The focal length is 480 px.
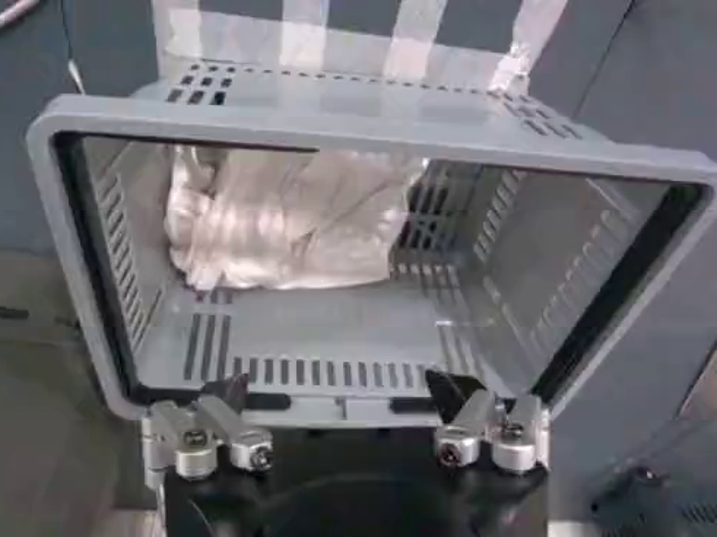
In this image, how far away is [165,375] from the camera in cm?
48.0

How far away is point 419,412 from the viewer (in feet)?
1.727

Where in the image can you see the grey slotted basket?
(335, 133)

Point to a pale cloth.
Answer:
(278,221)

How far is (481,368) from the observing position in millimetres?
585

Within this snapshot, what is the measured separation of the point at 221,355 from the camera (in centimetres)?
51.4
